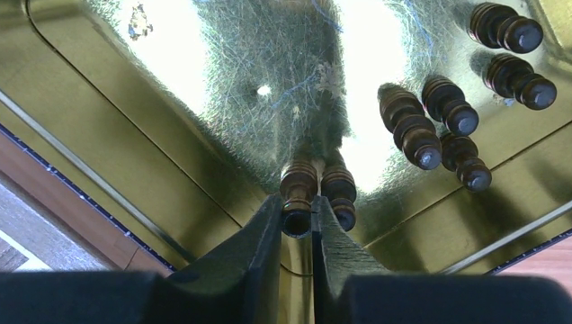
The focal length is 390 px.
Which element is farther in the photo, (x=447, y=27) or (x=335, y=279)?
(x=447, y=27)

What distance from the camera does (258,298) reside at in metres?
0.08

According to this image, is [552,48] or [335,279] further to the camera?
[552,48]

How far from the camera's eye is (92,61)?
152 millimetres

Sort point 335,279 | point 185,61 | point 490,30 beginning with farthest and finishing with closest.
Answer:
point 185,61 > point 490,30 > point 335,279

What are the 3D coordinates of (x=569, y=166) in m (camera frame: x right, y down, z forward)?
(0.110, 0.002, 0.141)

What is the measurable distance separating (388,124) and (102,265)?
5.29 inches

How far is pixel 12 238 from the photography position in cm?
16.6

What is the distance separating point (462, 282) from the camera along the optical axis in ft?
0.11

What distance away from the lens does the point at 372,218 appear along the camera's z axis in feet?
0.60

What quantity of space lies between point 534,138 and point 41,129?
0.19 metres

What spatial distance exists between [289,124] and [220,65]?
3.6 cm

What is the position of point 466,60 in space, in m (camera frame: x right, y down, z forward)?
(0.071, -0.040, 0.146)

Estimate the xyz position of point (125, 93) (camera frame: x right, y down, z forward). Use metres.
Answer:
(-0.063, -0.027, 0.158)

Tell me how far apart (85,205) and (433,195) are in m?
0.16

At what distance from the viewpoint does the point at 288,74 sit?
0.15 m

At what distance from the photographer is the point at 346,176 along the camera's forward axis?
16.5 cm

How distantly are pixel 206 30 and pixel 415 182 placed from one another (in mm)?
109

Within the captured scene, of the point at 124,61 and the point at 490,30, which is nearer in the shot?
the point at 490,30

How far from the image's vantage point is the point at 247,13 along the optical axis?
142 mm

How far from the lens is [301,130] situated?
0.16 metres

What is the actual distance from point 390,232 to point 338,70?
8.4cm

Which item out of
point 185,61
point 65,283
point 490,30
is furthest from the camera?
point 185,61
